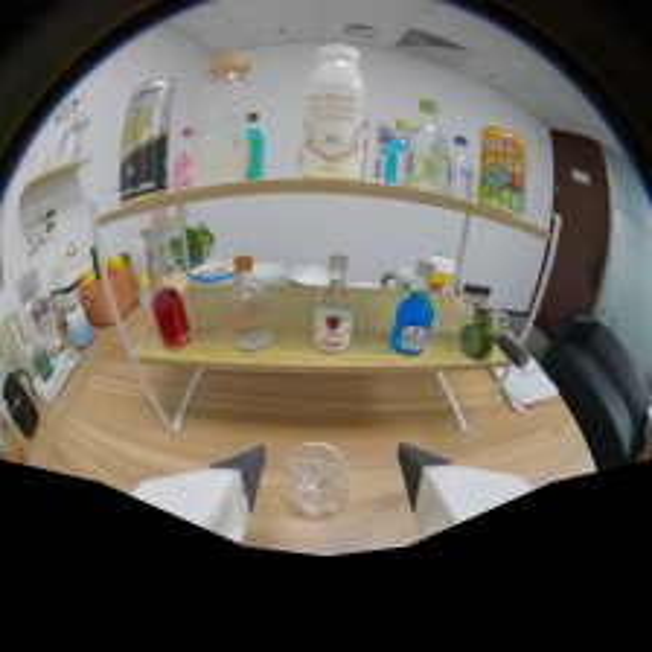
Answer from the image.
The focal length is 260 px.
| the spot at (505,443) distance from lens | 320 mm |
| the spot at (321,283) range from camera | 662 mm |
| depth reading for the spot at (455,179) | 254 mm |
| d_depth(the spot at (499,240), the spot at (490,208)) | 1798 mm |
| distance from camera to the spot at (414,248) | 2030 mm |
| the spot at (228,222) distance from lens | 1853 mm |
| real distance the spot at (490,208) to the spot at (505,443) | 379 mm |
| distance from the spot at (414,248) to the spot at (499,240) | 959 mm |
